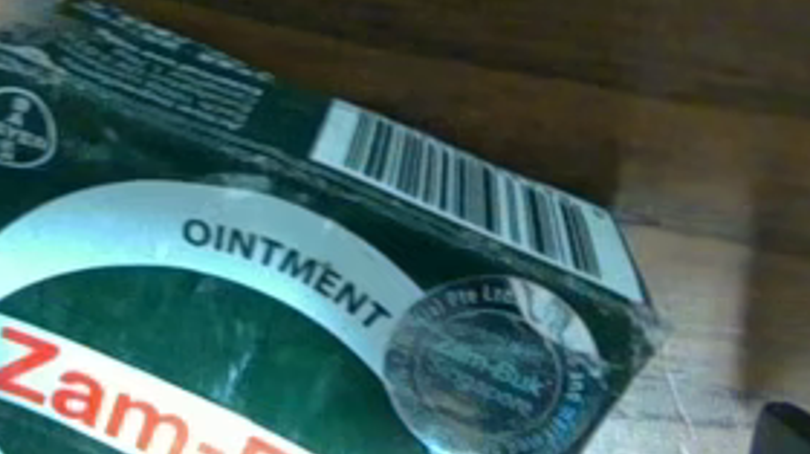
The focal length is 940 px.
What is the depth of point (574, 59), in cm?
9.4
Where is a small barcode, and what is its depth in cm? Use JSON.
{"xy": [556, 227], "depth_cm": 8.8}
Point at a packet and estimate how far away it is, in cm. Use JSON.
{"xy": [273, 331], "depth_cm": 8.0}
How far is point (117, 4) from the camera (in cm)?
9.8
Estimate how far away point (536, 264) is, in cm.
7.8
